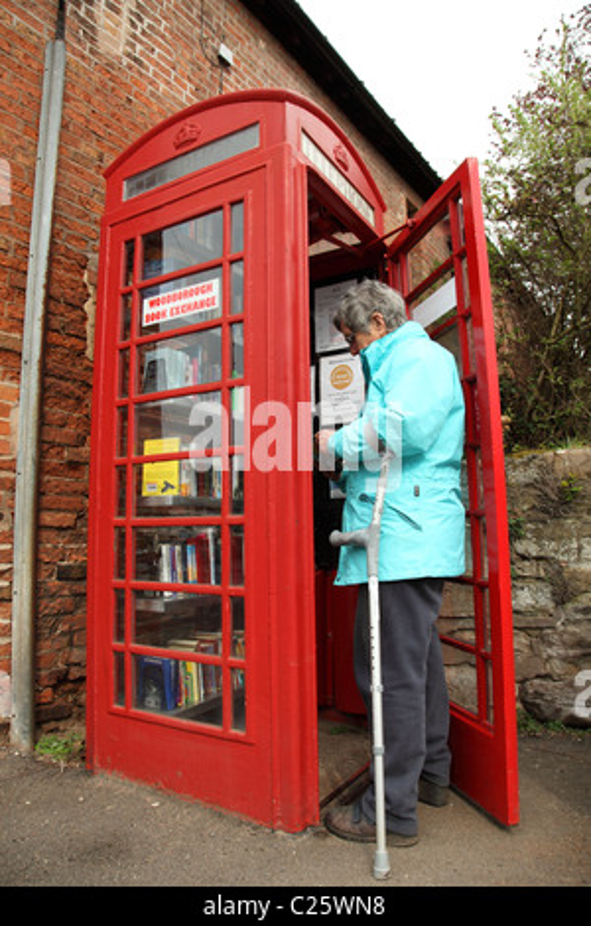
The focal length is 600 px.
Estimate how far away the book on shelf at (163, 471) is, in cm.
288.5
